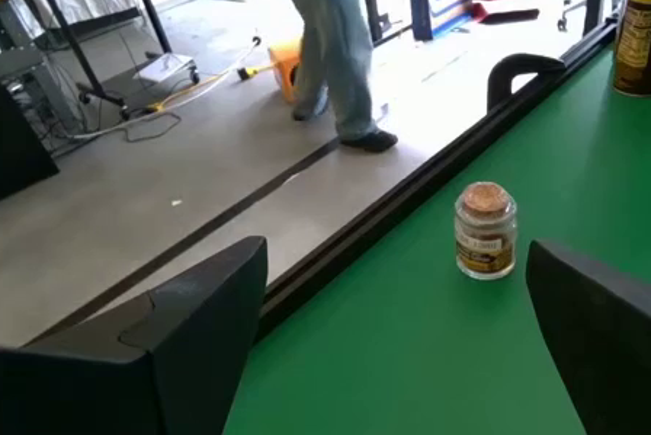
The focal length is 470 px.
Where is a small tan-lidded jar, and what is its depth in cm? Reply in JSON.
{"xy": [486, 207], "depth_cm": 29.7}
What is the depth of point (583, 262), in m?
0.091
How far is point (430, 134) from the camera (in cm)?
201.9
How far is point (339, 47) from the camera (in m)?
1.729
